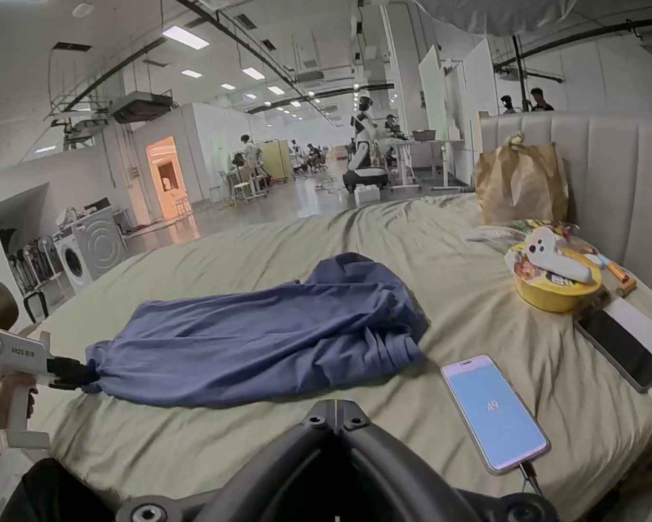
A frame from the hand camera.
Seen from the camera, the spot at pixel x=321, y=98 lies at a depth of 21.6 ft.
Seen from the camera, the spot at pixel x=333, y=386 lies at a depth of 1.0 ft.
Seen from the camera, the spot at pixel x=221, y=168 lies at a depth of 22.6 ft.
Seen from the camera, the spot at pixel x=328, y=47 lies at a depth of 20.2 ft.
Seen from the camera, the spot at pixel x=377, y=156 lies at a depth of 14.4 ft.
Seen from the camera, the spot at pixel x=302, y=335 lies at a depth of 1.2 ft.
